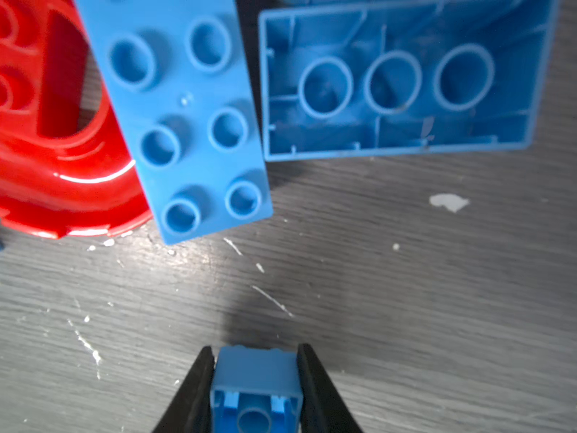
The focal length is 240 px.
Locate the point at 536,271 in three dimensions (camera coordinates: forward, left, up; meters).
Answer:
(0.099, -0.088, -0.018)

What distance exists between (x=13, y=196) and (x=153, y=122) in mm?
69

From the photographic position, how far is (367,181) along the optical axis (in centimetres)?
8.9

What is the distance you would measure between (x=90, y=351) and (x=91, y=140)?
93 mm

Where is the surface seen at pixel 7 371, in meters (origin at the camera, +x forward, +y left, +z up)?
(0.103, 0.141, -0.073)

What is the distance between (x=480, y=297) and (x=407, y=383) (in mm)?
44

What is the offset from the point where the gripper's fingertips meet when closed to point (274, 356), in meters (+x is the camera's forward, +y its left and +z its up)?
(-0.007, -0.008, 0.004)

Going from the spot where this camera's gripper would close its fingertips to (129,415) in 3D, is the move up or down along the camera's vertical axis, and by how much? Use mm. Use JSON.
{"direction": "down", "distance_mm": 42}

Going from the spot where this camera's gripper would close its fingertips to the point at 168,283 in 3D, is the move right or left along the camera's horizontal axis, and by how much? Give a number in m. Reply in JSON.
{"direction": "left", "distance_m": 0.037}

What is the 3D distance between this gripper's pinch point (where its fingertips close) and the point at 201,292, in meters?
0.03

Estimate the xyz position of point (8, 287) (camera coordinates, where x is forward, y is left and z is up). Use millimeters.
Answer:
(93, 126, -30)

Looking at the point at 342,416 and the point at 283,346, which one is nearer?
the point at 342,416

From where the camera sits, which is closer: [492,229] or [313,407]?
[313,407]

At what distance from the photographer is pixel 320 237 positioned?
0.09 metres

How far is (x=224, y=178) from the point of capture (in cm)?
6.0

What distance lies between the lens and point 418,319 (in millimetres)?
103

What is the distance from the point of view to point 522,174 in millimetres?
91

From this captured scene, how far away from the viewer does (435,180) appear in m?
0.09

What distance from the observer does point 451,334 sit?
0.343 feet

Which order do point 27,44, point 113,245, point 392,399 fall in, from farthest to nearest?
point 392,399 → point 113,245 → point 27,44

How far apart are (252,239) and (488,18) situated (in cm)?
8.8

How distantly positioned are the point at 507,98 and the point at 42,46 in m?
0.13

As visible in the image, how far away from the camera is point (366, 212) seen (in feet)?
0.30

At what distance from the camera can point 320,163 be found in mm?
87

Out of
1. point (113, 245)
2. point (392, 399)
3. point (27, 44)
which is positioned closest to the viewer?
point (27, 44)

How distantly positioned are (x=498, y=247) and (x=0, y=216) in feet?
0.57
